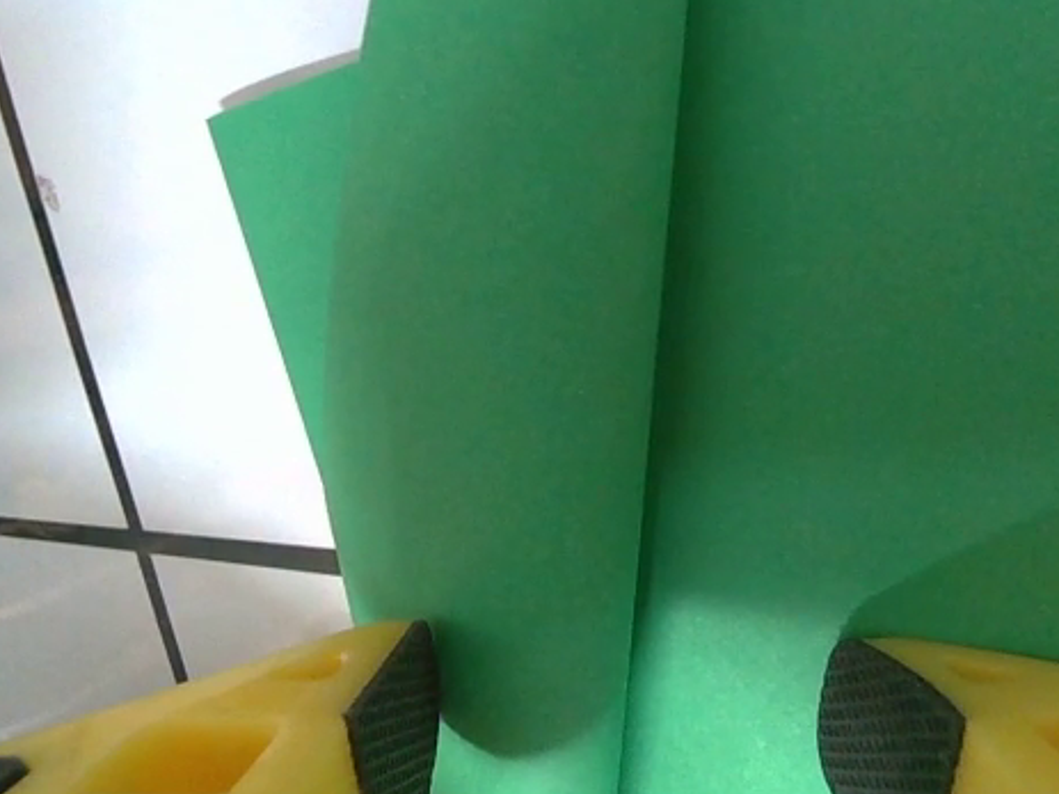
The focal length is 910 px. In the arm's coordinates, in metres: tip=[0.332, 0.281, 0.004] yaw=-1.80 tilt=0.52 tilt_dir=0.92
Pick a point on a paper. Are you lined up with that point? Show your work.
Paper: at (909, 227)
Going straight down, the gripper lands at: (659, 655)
Offset right in the picture: about 0.022 m
Offset up in the picture: about 0.045 m
Picture right, in the arm's axes = (cos(yaw), sin(yaw)) = (cos(-1.80), sin(-1.80)) = (-0.227, -0.974)
Picture up, in the arm's axes = (-sin(yaw), cos(yaw)) = (0.974, -0.227)
Move = offset right * picture right + offset up * picture up = 0.022 * (-0.227, -0.974) + 0.045 * (0.974, -0.227) = (0.039, -0.032) m
Goal = tip + move = (0.332, 0.281) + (0.039, -0.032) = (0.371, 0.249) m
Distance to move = sqrt(0.039^2 + (-0.032)^2) = 0.050 m
Lined up (within 0.02 m)? 0.050 >= 0.02, so no
